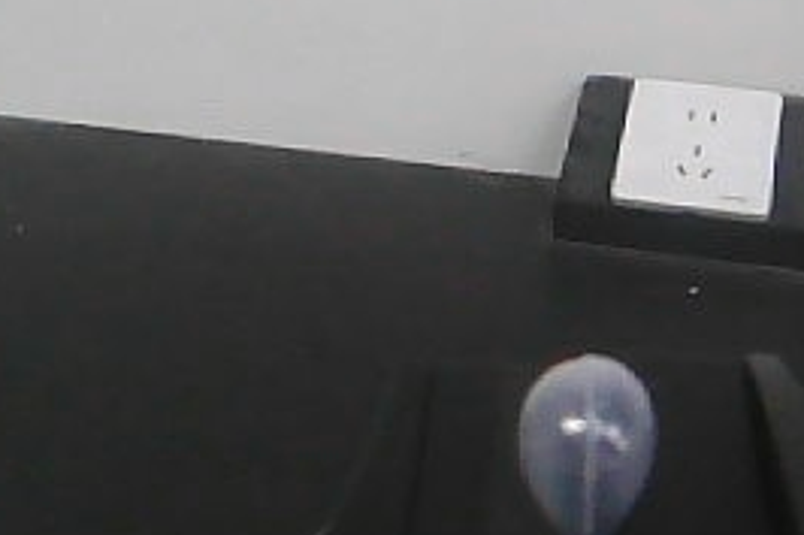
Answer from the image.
the white power socket measured width:
86 mm
the white power socket z-depth:
817 mm
